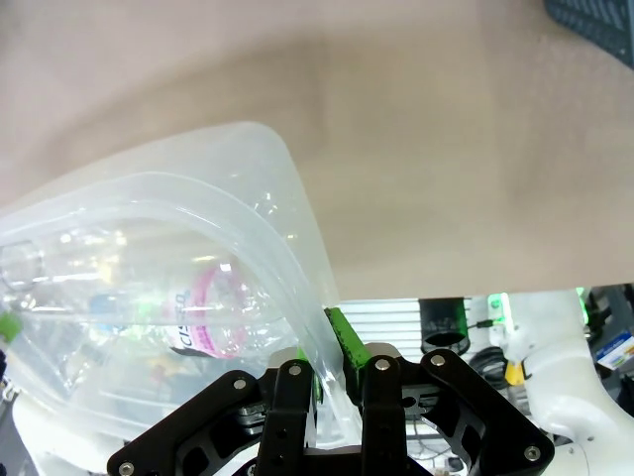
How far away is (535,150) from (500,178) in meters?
0.04

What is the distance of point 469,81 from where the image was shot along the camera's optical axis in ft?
0.76

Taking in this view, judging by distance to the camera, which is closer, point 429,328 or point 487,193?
point 487,193

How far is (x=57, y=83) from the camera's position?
265 mm

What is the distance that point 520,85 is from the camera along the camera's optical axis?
0.737 feet

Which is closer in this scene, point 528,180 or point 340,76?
point 340,76

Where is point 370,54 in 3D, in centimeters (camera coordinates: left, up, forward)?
(-3.8, 13.7, 23.2)

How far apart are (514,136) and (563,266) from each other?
0.17 meters

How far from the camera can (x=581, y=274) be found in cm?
33.4

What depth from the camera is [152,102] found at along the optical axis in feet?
0.91

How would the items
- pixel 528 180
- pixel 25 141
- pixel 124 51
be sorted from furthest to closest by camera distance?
pixel 25 141 → pixel 528 180 → pixel 124 51

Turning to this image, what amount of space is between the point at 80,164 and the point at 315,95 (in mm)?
269

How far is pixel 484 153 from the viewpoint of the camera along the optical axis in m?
0.27

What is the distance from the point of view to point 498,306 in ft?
1.73

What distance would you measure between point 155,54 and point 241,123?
0.10m

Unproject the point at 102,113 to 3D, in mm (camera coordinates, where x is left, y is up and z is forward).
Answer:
(206, 126, 286)

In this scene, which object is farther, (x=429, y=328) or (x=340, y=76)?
(x=429, y=328)

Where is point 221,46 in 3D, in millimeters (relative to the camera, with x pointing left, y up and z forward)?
(73, 152, 239)

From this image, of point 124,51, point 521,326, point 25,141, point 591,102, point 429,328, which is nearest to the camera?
point 591,102

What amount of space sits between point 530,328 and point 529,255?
186mm

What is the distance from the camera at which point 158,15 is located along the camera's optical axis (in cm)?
22.3

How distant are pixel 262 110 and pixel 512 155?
21.0 cm

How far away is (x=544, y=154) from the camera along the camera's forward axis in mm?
257
